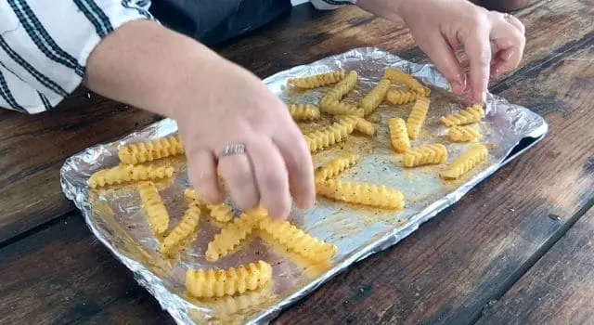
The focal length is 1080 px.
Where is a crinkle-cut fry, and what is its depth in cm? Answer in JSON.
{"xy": [361, 194], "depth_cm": 82.4}
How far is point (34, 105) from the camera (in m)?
0.882
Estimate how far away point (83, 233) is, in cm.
78.2
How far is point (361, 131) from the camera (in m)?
0.924
